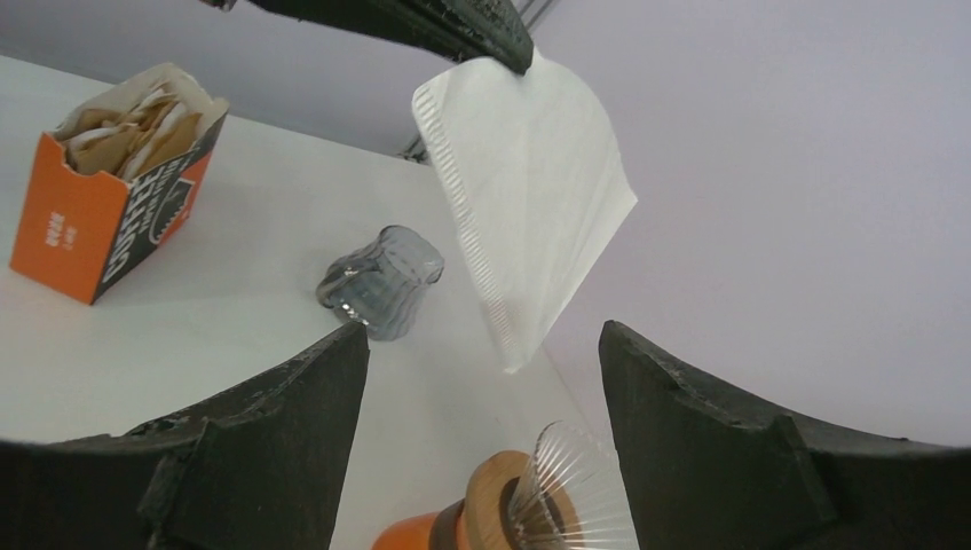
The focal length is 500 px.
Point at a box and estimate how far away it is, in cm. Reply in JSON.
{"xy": [99, 220], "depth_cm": 30.5}
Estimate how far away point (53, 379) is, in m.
0.318
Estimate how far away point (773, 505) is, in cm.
6.0
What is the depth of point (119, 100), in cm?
33.9
